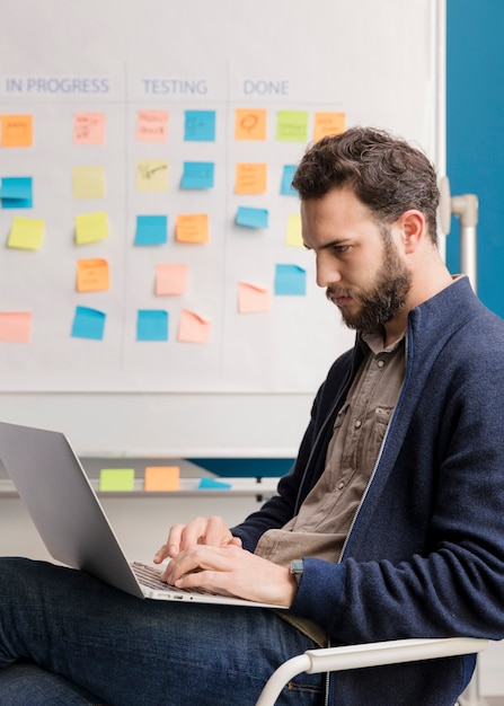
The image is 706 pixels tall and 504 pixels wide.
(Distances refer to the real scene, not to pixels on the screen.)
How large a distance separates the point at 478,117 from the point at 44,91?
1093 mm

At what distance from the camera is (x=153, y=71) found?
2.30 metres

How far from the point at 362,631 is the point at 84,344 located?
1291 millimetres

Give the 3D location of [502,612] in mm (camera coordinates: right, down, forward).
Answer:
(298, 310, 1157)

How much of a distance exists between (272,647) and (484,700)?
4.60ft

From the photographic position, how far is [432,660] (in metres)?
1.23

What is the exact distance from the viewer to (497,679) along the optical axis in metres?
2.61

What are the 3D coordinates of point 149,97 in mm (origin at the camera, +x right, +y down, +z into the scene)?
(-243, -605, 2299)

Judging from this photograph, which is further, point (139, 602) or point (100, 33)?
point (100, 33)

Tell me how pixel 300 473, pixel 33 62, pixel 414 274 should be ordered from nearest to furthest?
pixel 414 274 < pixel 300 473 < pixel 33 62

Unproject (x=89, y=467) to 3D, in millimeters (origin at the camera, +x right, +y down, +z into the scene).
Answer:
(-395, 278, 2361)

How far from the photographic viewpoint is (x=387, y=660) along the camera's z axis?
3.67 ft

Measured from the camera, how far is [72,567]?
1.43 metres

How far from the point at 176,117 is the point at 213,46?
7.4 inches

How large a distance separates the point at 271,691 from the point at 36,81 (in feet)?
5.49

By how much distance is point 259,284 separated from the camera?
7.57 ft

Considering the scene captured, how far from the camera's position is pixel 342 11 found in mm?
2307

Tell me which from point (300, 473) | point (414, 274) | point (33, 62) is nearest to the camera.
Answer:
point (414, 274)

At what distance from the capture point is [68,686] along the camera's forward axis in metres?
1.25

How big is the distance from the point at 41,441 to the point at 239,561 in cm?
28

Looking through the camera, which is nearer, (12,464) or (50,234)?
(12,464)

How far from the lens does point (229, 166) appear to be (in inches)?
91.0
